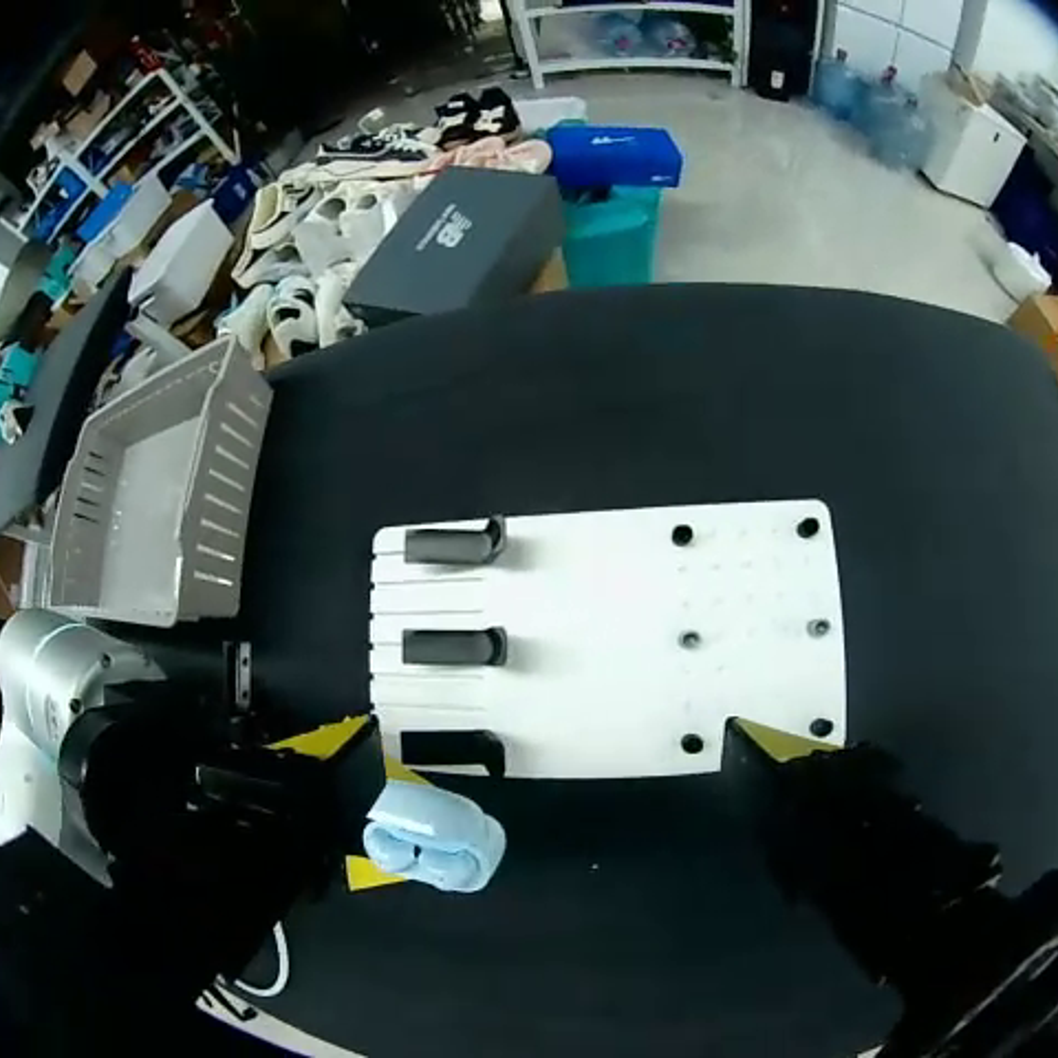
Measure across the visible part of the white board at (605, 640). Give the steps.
Real size ≈ 15.8 cm
Edge pixels: (599, 513), (613, 777)
Size in pixels = √((613 - 599)² + (777 - 513)²) = 264 px
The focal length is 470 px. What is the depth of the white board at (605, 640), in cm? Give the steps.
Distance = focal length · real size / size in pixels = 470 · 15.8 / 264 = 28.1 cm
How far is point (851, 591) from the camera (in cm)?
25.1
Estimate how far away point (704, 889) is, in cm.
22.7
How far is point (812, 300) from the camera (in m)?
0.296
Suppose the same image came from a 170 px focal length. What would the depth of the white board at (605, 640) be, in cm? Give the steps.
Distance = focal length · real size / size in pixels = 170 · 15.8 / 264 = 10.2 cm
